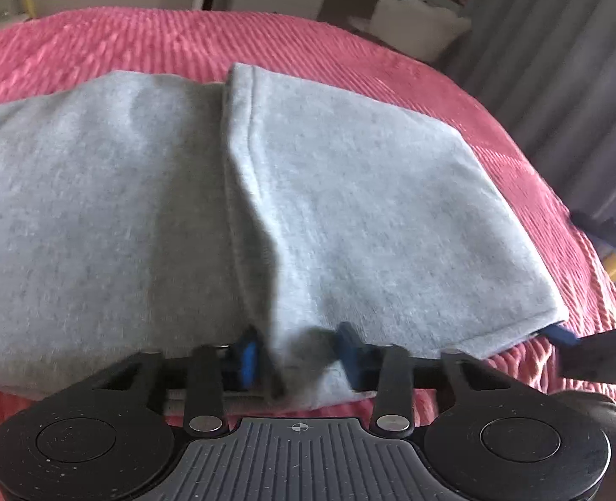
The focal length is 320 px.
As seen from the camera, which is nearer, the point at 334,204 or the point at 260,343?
the point at 260,343

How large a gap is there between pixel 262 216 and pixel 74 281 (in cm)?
10.5

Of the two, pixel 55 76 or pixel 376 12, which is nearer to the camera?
pixel 55 76

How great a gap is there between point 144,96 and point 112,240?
11.6cm

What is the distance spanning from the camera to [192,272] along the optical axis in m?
0.152

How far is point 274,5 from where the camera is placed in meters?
1.113

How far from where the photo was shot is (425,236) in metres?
0.216

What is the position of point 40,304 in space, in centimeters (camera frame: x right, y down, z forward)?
(-12.7, 2.5, 10.9)

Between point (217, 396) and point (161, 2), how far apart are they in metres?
1.992

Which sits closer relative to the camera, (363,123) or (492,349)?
(492,349)

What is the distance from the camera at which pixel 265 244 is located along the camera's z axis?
0.528 feet

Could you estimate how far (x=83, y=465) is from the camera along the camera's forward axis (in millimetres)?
39

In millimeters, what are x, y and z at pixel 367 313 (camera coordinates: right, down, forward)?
(32, 34, 167)

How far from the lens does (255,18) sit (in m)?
0.446

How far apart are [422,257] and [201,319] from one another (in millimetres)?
144

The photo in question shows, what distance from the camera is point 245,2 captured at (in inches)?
42.49

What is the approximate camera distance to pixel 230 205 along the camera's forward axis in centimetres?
17.3
